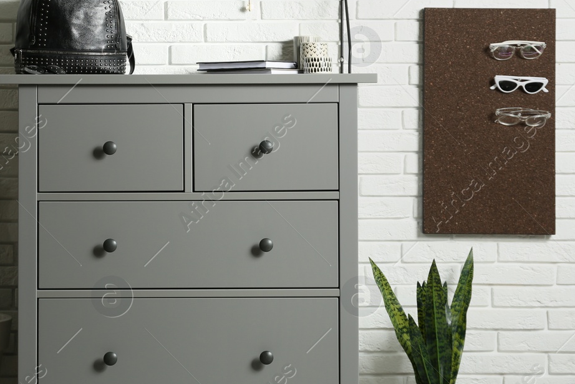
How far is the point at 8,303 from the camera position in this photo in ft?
8.22

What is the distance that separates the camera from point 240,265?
2.07m

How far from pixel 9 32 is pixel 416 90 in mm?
1476

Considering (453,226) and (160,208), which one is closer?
(160,208)

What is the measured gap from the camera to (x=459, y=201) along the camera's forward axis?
260cm

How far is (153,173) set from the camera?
2043 mm

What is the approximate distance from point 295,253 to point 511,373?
1.07 m

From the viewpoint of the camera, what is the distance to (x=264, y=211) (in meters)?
2.07

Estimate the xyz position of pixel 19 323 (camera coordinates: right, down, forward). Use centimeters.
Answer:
(-77, 38, 202)

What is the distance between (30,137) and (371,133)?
1200 millimetres

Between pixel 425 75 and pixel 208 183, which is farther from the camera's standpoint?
pixel 425 75

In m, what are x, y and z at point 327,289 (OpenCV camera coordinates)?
(0.11, 0.28, 2.08)

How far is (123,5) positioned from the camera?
8.26 feet

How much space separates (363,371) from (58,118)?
139 cm

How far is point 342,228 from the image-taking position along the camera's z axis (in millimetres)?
2083

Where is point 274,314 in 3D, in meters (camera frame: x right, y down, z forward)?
(-0.04, 0.35, 2.07)

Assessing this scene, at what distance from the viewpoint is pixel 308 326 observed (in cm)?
208

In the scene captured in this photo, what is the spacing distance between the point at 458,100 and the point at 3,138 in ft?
5.35

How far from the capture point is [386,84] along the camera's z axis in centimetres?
260

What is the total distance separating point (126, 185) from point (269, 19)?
896 mm
